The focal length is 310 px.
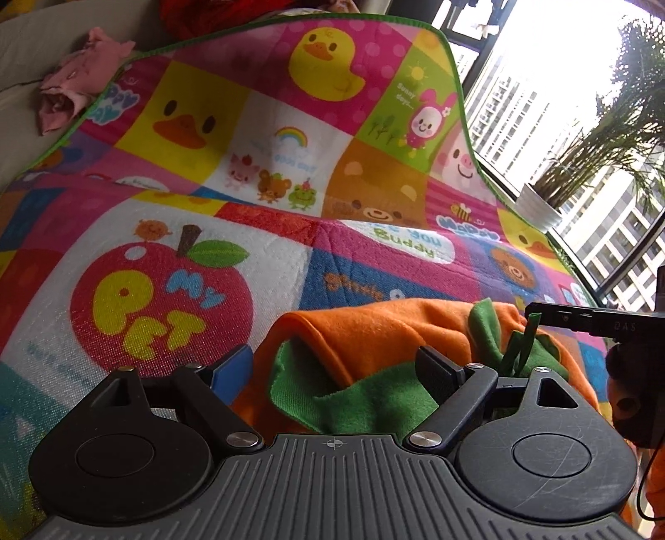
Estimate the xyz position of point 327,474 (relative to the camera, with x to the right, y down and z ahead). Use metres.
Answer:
(-0.001, 0.038, 0.050)

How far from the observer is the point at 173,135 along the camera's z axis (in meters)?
0.445

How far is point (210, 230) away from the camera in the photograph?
0.816 feet

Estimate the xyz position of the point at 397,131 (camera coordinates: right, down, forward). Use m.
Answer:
(0.116, -0.254, 0.507)

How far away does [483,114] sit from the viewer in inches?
91.26

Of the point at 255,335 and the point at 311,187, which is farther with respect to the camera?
the point at 311,187

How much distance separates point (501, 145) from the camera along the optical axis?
7.341 ft

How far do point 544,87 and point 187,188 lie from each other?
2.666 m

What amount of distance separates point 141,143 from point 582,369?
0.760 m

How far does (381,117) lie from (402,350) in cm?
42.9

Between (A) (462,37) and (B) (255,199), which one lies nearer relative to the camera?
(B) (255,199)

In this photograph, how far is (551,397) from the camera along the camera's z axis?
0.234 feet

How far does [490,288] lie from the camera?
13.23 inches

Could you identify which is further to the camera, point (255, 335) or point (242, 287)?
point (242, 287)

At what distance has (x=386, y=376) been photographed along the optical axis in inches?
6.55

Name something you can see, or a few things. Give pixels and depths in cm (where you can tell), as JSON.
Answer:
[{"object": "pink garment", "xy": [79, 79]}, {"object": "cartoon play mat", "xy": [166, 258], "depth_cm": 21.2}, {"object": "potted plant", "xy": [540, 208], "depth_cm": 145.3}, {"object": "orange fleece garment", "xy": [374, 332], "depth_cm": 18.0}]

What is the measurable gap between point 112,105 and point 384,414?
636mm

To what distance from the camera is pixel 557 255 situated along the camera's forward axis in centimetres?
55.7
